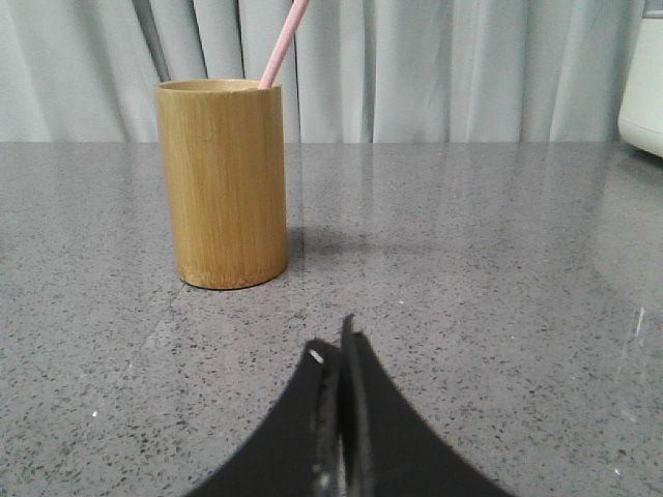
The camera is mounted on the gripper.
Suppose the planner mirrors the frame horizontally. Which side, right or left, holds the holder at <221, 185>? Answer: right
Assuming x increases rightward, does the holder at <221, 185> have a larger x-coordinate than the image's centre pixel? Answer: no
